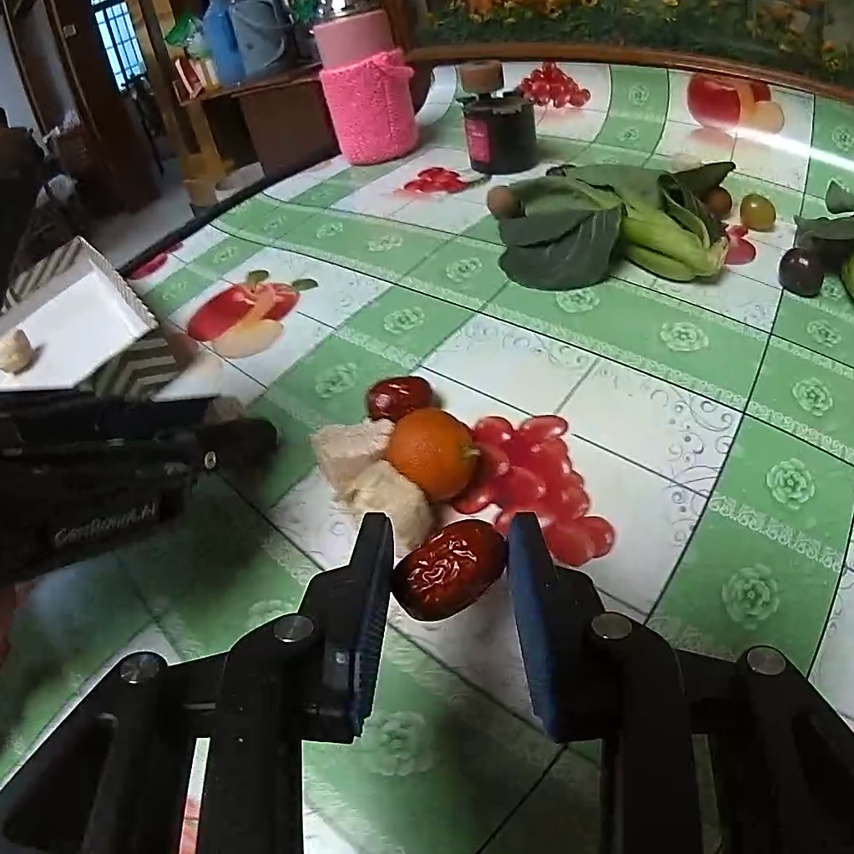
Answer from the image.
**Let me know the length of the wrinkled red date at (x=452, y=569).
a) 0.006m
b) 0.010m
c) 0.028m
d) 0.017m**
c

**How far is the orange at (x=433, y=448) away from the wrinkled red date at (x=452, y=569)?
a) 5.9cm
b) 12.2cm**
a

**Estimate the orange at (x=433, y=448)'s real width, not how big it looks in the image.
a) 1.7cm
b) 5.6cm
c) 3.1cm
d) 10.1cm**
c

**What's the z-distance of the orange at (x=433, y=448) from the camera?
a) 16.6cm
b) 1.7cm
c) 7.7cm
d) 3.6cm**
a

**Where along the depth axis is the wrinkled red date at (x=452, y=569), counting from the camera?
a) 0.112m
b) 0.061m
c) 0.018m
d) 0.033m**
a

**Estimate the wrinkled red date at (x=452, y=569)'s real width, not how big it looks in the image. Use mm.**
18mm

